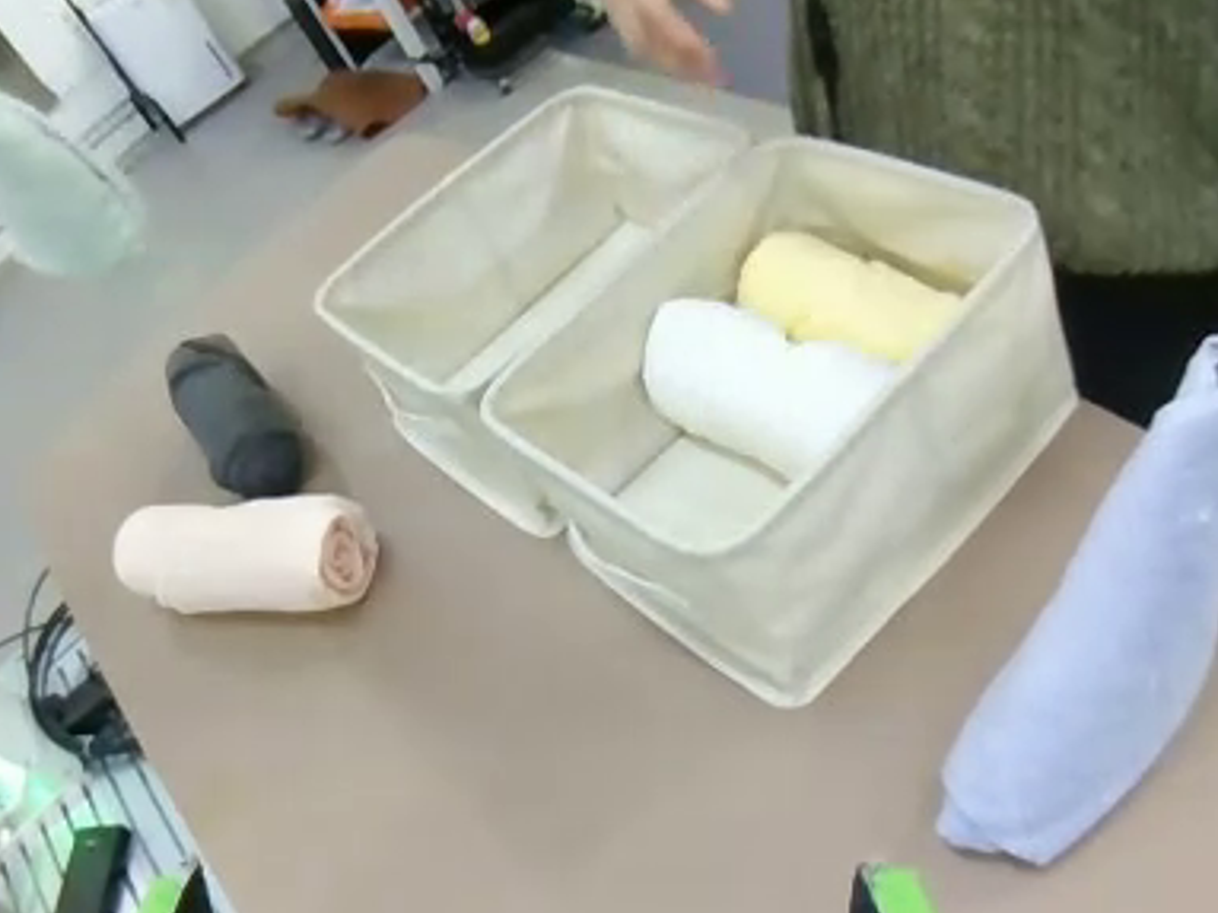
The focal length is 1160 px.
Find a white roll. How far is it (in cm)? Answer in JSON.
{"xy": [729, 380], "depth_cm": 68.0}
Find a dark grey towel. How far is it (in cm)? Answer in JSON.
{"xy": [240, 421], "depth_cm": 89.0}
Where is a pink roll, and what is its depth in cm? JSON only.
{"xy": [268, 555], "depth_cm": 78.2}
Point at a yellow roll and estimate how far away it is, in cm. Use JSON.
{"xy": [828, 294], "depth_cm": 68.0}
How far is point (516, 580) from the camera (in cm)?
76.6
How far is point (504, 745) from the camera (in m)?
0.692
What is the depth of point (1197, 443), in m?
0.407
